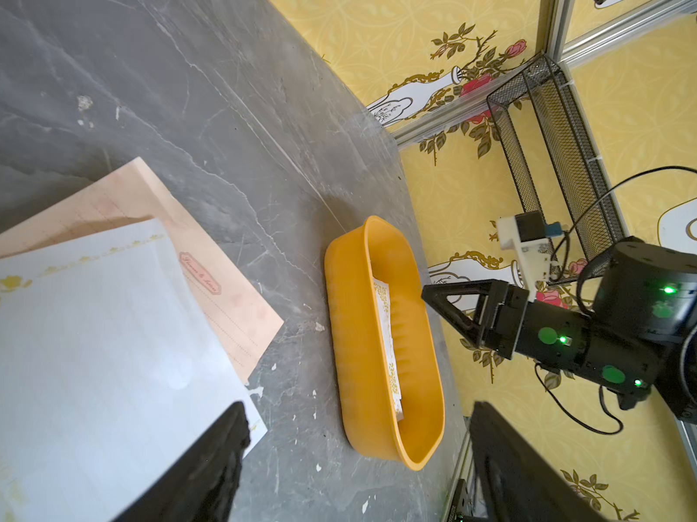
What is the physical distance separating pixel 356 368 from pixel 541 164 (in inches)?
26.59

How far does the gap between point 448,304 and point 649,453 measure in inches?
25.32

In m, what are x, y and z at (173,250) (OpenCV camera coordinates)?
(-0.100, -0.006, 0.170)

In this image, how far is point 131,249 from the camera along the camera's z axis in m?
0.153

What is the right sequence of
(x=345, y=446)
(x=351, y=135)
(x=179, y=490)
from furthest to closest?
(x=351, y=135)
(x=345, y=446)
(x=179, y=490)

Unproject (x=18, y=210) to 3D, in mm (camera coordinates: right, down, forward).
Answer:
(-148, -21, 135)

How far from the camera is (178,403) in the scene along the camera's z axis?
6.20 inches

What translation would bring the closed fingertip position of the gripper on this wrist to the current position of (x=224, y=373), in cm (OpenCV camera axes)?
(-7.8, 1.7, 8.5)

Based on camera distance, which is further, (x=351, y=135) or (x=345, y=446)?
(x=351, y=135)

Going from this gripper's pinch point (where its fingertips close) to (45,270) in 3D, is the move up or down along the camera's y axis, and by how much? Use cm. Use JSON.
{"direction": "up", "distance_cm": 4.4}

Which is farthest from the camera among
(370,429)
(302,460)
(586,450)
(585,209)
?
(586,450)

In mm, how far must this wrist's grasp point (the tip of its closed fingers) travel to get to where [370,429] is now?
192

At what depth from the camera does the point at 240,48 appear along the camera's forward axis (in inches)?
11.85

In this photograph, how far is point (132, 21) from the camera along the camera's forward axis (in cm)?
20.4

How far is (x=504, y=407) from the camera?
70.2 centimetres

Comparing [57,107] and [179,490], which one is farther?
[57,107]

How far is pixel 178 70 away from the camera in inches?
8.95

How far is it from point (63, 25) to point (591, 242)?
75.3cm

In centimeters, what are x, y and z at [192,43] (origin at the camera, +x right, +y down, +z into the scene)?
(-13.2, -17.3, 24.6)

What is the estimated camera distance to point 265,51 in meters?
0.339

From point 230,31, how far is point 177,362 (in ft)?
0.992

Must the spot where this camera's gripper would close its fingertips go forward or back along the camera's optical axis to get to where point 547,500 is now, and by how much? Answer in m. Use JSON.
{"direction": "back", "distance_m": 0.036}

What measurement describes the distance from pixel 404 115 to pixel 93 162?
0.726 m

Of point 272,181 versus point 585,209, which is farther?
point 585,209

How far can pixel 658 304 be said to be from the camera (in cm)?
20.5

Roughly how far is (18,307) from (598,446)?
90.3 centimetres

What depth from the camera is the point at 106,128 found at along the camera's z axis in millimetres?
174
